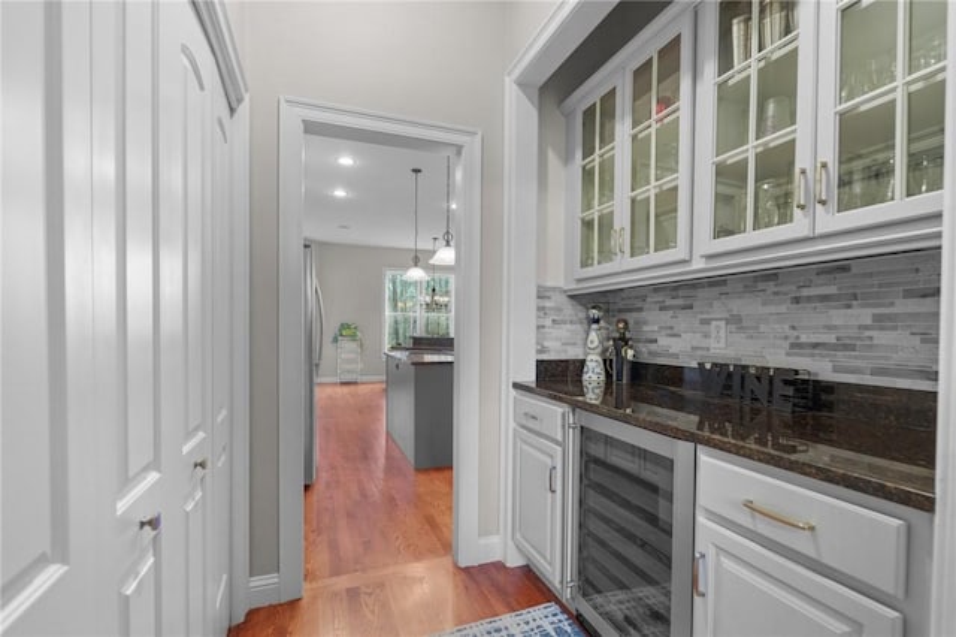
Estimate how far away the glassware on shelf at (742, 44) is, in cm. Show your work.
Opposite edges: (740, 15), (741, 63)
Real span ~ 15.4 cm
Span in pixels = sqrt((741 - 740)**2 + (63 - 15)**2) = 48 px
Focal length ~ 440 px
Distance from the camera = focal length * real span / span in pixels = 440 * 15.4 / 48 = 141.2 cm
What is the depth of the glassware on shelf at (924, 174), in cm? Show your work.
Opposite edges: (924, 154), (924, 193)
Real span ~ 8.9 cm
Span in pixels = 193 - 154 = 39 px
Distance from the camera = focal length * real span / span in pixels = 440 * 8.9 / 39 = 100.4 cm
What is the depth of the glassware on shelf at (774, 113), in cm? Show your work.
Opposite edges: (776, 95), (776, 132)
Real span ~ 10.8 cm
Span in pixels = 132 - 95 = 37 px
Distance from the camera = focal length * real span / span in pixels = 440 * 10.8 / 37 = 128.4 cm
